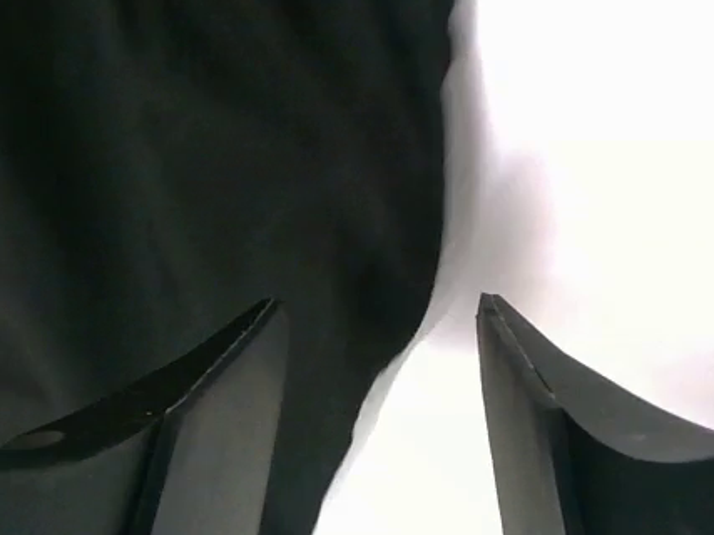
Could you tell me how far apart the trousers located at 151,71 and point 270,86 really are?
Going straight from the trousers located at 151,71 to point 270,86 covers 4 cm.
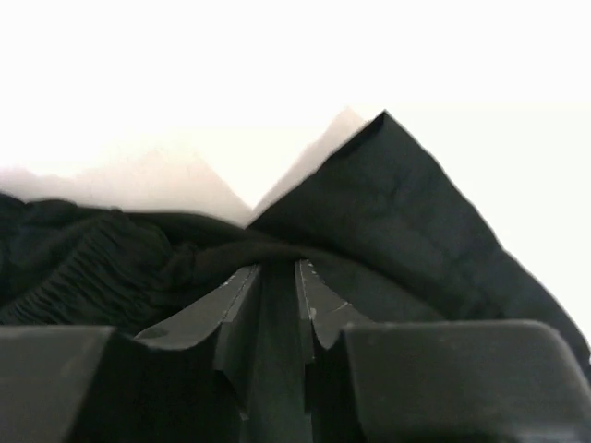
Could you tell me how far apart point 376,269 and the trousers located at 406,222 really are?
Going straight from point 376,269 to the trousers located at 406,222 covers 3 cm.
